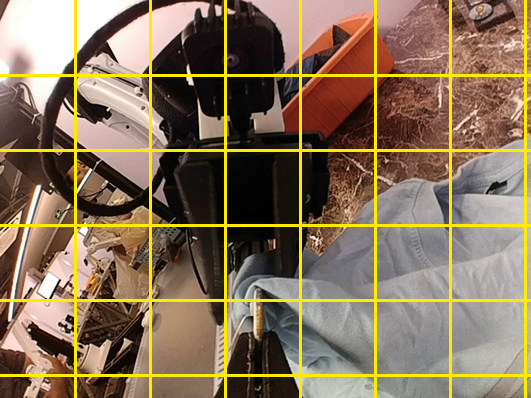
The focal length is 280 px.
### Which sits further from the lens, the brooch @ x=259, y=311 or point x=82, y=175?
point x=82, y=175

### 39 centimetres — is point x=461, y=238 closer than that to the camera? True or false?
true

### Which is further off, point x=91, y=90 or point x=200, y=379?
point x=200, y=379

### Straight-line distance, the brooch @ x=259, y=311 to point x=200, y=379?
35.5 centimetres

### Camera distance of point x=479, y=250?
15.0 centimetres

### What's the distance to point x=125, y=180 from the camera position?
77.2 centimetres

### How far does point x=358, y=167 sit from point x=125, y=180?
65.9 centimetres

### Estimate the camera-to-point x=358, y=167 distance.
37.5 centimetres

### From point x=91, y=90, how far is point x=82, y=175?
65.1 centimetres

